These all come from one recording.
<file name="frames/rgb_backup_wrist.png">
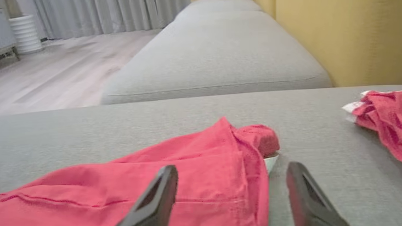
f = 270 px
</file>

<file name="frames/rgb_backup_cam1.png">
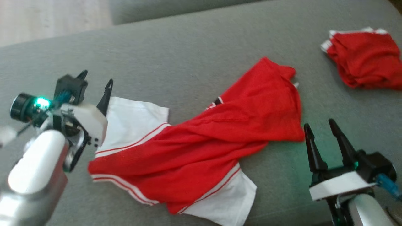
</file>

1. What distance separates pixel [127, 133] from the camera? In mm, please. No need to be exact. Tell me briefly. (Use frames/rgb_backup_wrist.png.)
The distance between the lens and pixel [127, 133] is 336 mm.
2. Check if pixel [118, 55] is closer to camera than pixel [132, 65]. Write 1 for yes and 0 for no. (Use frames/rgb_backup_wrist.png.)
0
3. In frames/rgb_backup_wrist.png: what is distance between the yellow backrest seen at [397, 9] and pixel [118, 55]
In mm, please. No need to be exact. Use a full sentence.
The vector from the yellow backrest seen at [397, 9] to pixel [118, 55] has a length of 2339 mm.
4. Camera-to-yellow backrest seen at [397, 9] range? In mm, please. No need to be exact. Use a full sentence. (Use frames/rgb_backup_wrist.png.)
The camera sees the yellow backrest seen at [397, 9] at a depth of 463 mm.
